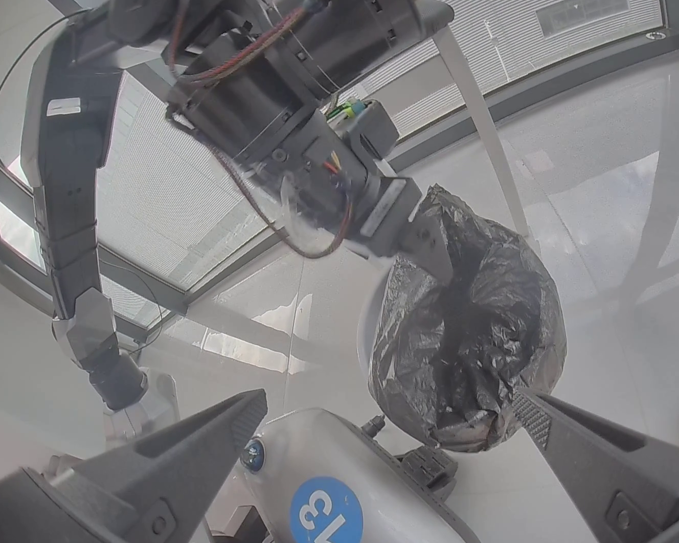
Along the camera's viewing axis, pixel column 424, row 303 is twenty-five centimetres out.
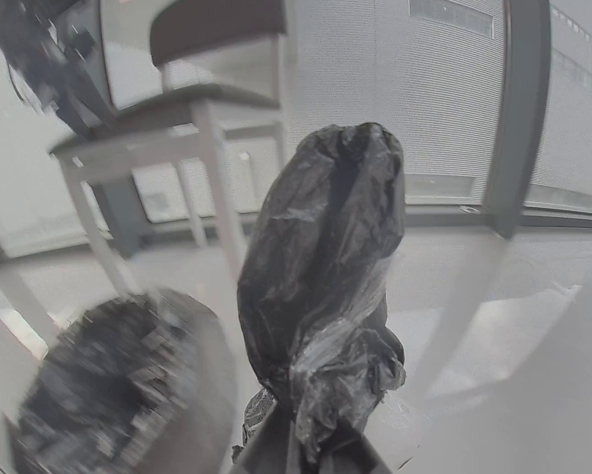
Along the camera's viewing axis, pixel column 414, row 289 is fifty-six centimetres out.
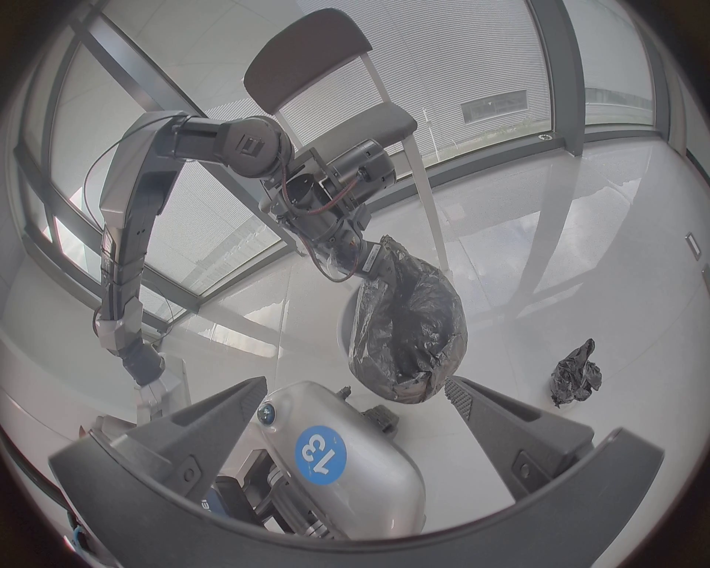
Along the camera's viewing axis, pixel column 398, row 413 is forty-three centimetres out.
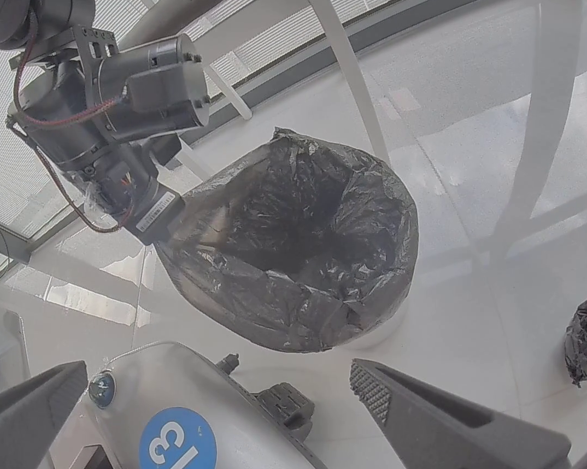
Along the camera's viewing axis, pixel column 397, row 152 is fifty-eight centimetres out.
